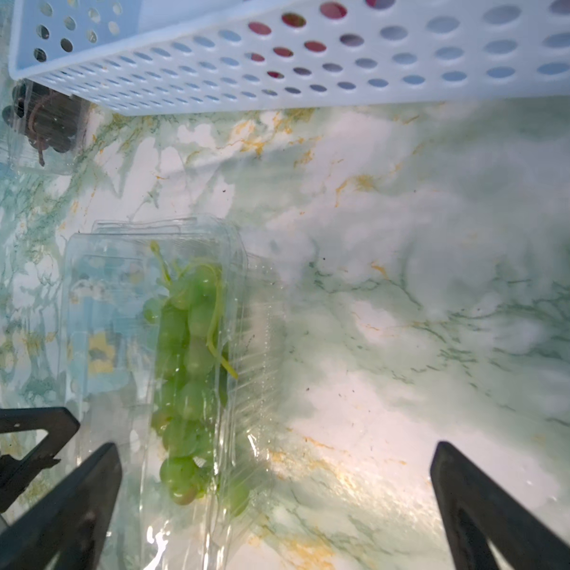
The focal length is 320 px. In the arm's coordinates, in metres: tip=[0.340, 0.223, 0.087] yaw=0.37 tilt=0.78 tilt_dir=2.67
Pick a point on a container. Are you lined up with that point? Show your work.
Container: pixel (190, 412)
Going straight down, the gripper lands at: (355, 400)
Error right in the image ~ -0.081 m
Error up in the image ~ -0.010 m
Image right, in the arm's axes = (cos(yaw), sin(yaw)) = (cos(0.37), sin(0.37)) = (0.932, 0.362)
Image up, in the arm's axes = (-sin(yaw), cos(yaw)) = (-0.362, 0.932)
Move = error right * image right + error up * image up = -0.081 * (0.932, 0.362) + (-0.010) * (-0.362, 0.932) = (-0.072, -0.039) m
Target = tip + move = (0.340, 0.223) + (-0.072, -0.039) = (0.268, 0.184) m
Length of the move = sqrt((-0.072)**2 + (-0.039)**2) = 0.082 m
Lined up (within 0.02 m)? 0.082 >= 0.02, so no
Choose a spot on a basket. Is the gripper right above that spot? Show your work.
Basket: pixel (263, 54)
Going straight down, the gripper lands at: (355, 400)
Error right in the image ~ -0.016 m
Error up in the image ~ 0.141 m
Image right, in the arm's axes = (cos(yaw), sin(yaw)) = (cos(0.37), sin(0.37)) = (0.932, 0.362)
Image up, in the arm's axes = (-sin(yaw), cos(yaw)) = (-0.362, 0.932)
Move = error right * image right + error up * image up = -0.016 * (0.932, 0.362) + 0.141 * (-0.362, 0.932) = (-0.066, 0.126) m
Target = tip + move = (0.340, 0.223) + (-0.066, 0.126) = (0.274, 0.349) m
Length of the move = sqrt((-0.066)**2 + 0.126**2) = 0.142 m
Lined up (within 0.02 m)? 0.142 >= 0.02, so no
